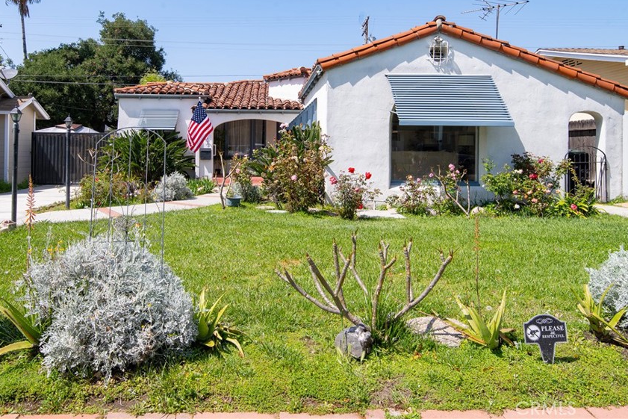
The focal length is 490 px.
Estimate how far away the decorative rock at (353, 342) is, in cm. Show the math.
Edge pixels: (334, 342), (372, 342)
Physical size ≈ 32.5 cm
Size in the image = 372 - 334 = 38 px
Depth = focal length × physical size / size in the image = 490 × 32.5 / 38 = 419.1 cm
